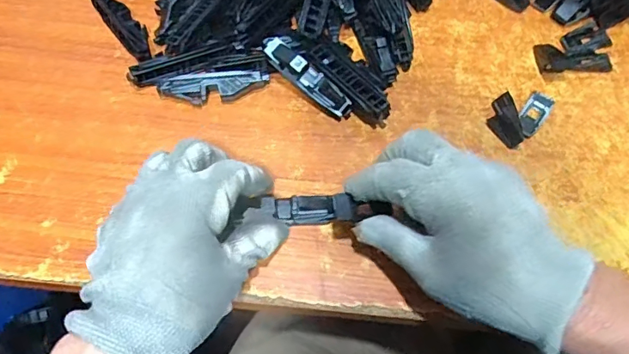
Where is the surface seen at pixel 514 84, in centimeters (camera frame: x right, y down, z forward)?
(16.1, -7.5, 39.1)

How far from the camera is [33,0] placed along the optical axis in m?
0.411

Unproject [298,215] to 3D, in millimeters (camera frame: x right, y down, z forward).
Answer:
(-11, 26, 327)

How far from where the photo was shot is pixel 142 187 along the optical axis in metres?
0.273

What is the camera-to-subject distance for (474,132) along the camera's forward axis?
372mm

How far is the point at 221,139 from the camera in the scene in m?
0.360

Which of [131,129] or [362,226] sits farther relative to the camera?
[131,129]

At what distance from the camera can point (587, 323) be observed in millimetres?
235

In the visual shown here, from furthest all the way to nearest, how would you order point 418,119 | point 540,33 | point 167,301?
point 540,33 > point 418,119 > point 167,301

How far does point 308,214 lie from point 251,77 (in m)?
0.117

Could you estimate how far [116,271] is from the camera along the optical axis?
25.1 centimetres

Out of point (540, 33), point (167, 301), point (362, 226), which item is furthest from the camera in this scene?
point (540, 33)

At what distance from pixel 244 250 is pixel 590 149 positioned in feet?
0.893

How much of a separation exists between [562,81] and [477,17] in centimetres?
8.9

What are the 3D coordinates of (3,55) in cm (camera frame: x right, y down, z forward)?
(-24.8, -9.7, 38.6)

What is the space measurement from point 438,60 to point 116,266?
0.950ft

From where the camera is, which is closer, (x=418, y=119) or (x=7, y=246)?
(x=7, y=246)

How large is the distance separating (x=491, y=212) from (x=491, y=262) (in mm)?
25

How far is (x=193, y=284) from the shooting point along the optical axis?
0.825 feet

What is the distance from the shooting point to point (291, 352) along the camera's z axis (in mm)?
393

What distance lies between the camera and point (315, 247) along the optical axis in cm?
33.0

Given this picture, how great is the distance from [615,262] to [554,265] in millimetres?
127

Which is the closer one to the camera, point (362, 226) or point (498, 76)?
point (362, 226)
